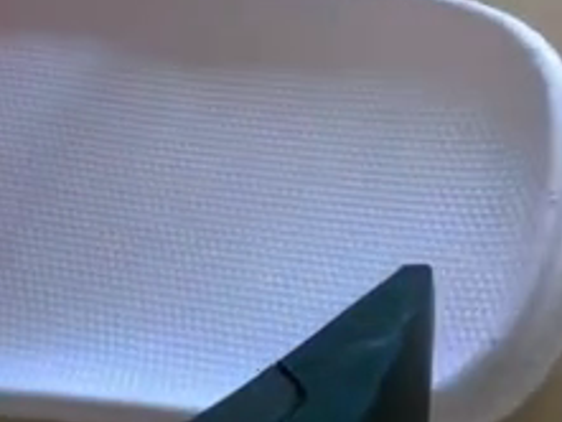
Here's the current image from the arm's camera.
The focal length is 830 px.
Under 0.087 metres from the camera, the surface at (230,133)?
no
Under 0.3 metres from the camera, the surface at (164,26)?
yes
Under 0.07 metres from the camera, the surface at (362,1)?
no
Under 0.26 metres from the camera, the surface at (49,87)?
yes
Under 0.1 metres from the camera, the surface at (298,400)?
yes
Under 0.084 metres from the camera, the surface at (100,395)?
no
